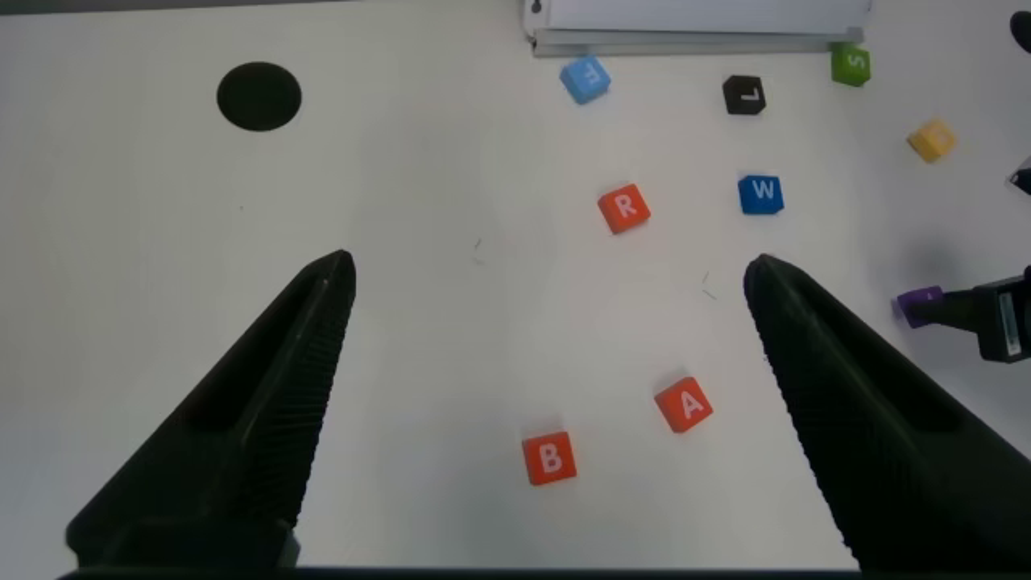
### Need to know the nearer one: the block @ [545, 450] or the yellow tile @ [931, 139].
the block

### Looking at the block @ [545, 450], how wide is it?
3.1 centimeters

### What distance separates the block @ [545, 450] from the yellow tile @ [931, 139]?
46.9 centimeters

